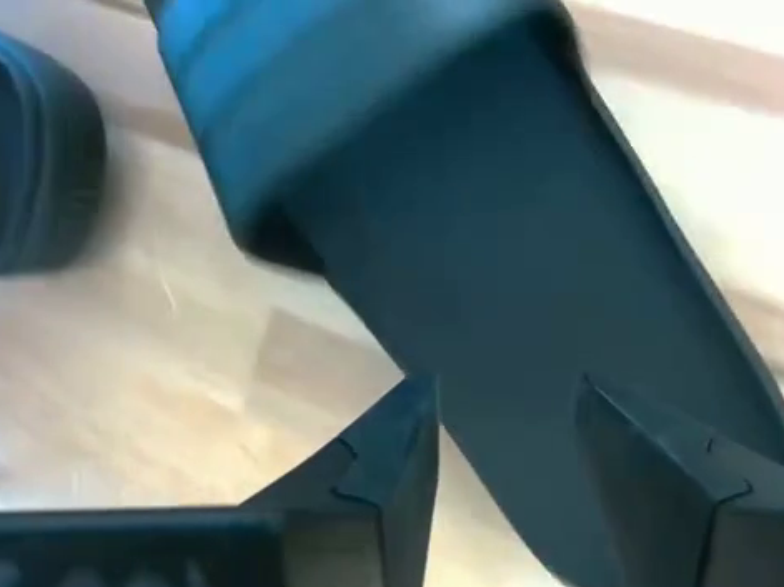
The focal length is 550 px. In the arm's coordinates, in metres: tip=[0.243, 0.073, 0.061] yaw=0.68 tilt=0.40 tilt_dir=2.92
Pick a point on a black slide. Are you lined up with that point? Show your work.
Black slide: at (22, 140)
Going straight down, the gripper lands at: (554, 349)
Error right in the picture ~ -0.172 m
Error up in the picture ~ 0.067 m
Picture right, in the arm's axes = (cos(yaw), sin(yaw)) = (cos(0.68), sin(0.68)) = (0.778, 0.629)
Picture up, in the arm's axes = (-sin(yaw), cos(yaw)) = (-0.629, 0.778)
Move = error right * picture right + error up * picture up = -0.172 * (0.778, 0.629) + 0.067 * (-0.629, 0.778) = (-0.176, -0.056) m
New position = tip + move = (0.243, 0.073) + (-0.176, -0.056) = (0.067, 0.017) m
Distance to move = sqrt((-0.176)**2 + (-0.056)**2) = 0.185 m
Lined up (within 0.02 m)? 0.185 >= 0.02, so no
